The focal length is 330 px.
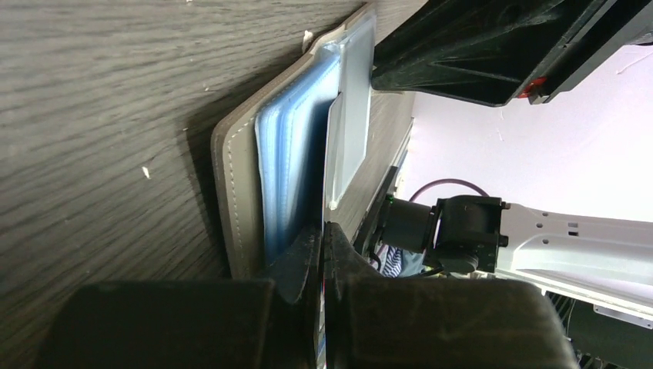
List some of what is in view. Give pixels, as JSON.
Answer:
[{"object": "thin card", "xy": [321, 338]}]

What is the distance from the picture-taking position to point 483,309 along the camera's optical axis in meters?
0.03

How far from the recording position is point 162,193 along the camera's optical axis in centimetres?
7.5

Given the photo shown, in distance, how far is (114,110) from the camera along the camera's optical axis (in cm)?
5.9

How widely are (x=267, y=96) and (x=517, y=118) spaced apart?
63.6cm

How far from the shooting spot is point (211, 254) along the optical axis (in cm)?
9.9

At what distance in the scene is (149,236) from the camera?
0.07 meters

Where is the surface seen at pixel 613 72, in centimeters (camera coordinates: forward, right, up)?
(52.4, 45.7, 18.2)

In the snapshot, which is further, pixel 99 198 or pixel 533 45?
pixel 533 45

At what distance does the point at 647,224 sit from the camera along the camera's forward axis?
325 millimetres

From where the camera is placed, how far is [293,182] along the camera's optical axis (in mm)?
113

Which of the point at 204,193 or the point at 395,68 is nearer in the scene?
the point at 204,193

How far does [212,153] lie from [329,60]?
0.213ft

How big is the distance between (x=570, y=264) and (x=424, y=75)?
0.28m

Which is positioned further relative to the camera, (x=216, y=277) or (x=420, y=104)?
(x=420, y=104)

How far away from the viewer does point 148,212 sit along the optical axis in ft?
0.23

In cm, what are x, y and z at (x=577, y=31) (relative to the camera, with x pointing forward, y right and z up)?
(14.1, 10.8, 6.7)

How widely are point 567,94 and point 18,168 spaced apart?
2.306 feet
